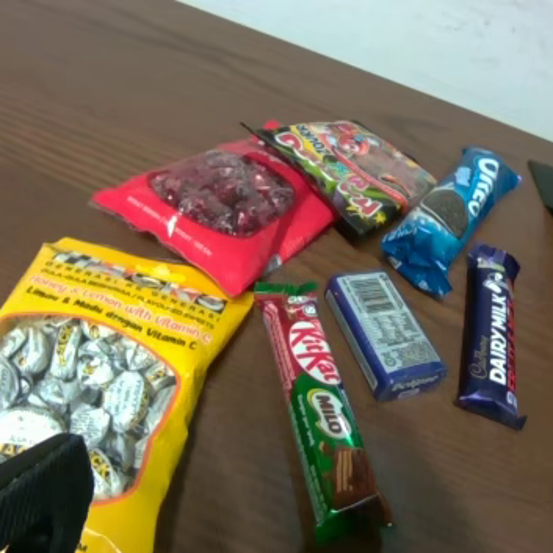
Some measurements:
In a y-up frame laid over the photo, is the y component of the offset vector from the blue Oreo pack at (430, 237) toward the KitKat-Milo bar negative or positive? Format: JSON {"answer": "negative"}
If the wrist camera were aimed at the KitKat-Milo bar, which way should it pan to aim at the blue Oreo pack, right or left? Format: JSON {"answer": "right"}
Reading the scene right to left like a line of text, which comes first, the blue Oreo pack or the KitKat-Milo bar? Format: JSON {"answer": "the blue Oreo pack"}
If fog creeps into the image from the top edge, which of the blue Oreo pack or the KitKat-Milo bar is swallowed first? Format: JSON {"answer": "the blue Oreo pack"}
If the rule is 'grab the blue Oreo pack unless it is farther from the camera than the KitKat-Milo bar', should the blue Oreo pack be grabbed? Format: JSON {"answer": "no"}
For which would a laser rangefinder at the camera measure a shorter light flight time: the KitKat-Milo bar or the blue Oreo pack? Format: JSON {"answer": "the KitKat-Milo bar"}
